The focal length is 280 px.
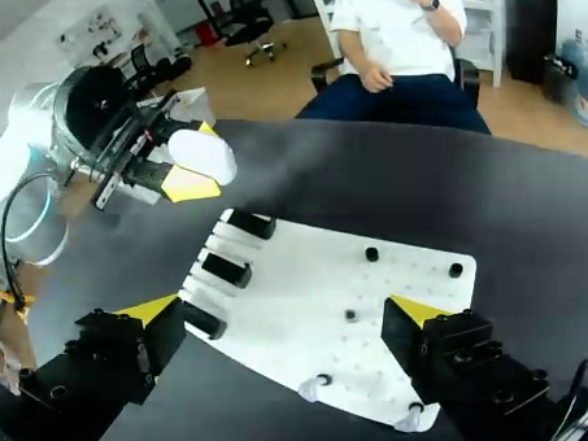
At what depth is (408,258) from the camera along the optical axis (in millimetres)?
237

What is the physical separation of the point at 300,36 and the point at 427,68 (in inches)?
100.41

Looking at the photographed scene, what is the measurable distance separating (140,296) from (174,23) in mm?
4998

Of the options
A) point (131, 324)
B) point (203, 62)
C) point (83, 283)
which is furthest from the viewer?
point (203, 62)

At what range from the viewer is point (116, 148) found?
0.665ft

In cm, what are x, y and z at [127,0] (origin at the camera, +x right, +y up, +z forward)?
(-266.3, 345.4, 268.4)

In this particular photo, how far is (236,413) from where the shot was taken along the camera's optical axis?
21.1 cm

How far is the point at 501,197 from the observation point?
0.764ft

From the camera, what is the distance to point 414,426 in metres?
0.137

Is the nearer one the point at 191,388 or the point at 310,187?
the point at 191,388

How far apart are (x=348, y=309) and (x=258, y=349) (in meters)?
0.093

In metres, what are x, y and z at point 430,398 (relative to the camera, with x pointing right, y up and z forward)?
(0.045, -0.060, 0.068)

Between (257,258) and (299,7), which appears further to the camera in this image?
(299,7)

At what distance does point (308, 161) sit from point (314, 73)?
66.6 centimetres

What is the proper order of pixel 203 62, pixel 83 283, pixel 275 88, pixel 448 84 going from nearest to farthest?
pixel 83 283, pixel 448 84, pixel 275 88, pixel 203 62

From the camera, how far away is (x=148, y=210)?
0.433 meters

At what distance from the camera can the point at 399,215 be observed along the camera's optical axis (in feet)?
0.888

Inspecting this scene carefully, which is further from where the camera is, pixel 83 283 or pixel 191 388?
pixel 83 283

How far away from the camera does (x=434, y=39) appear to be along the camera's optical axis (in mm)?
713

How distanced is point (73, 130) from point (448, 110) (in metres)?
0.790

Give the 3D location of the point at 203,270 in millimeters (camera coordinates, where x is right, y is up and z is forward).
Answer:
(-108, -60, 312)

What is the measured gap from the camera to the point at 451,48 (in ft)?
2.484

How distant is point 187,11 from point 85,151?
471.2 cm
